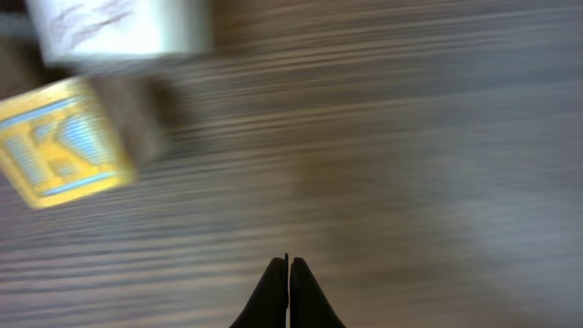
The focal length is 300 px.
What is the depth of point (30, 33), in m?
0.10
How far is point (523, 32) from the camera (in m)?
0.10
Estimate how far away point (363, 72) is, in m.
0.10
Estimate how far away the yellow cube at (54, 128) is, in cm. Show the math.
Physical span ≈ 3.0 cm
Endpoints: (41, 88), (78, 197)
Span in pixels = sqrt((78 - 41)^2 + (197 - 88)^2) = 115 px
Distance from the camera = focal length * physical span / span in pixels = 300 * 3.0 / 115 = 7.8 cm
